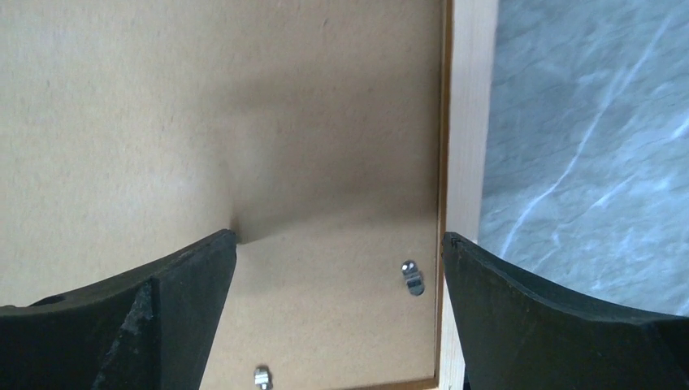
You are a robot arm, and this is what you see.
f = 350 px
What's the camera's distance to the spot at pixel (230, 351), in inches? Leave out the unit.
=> 7.3
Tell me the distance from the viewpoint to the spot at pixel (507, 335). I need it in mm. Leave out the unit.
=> 86
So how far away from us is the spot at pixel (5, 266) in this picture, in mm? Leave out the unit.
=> 149
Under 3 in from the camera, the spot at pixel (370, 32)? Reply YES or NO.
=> NO
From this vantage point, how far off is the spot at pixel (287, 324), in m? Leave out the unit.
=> 0.181
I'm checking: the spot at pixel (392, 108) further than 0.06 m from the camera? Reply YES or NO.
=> YES
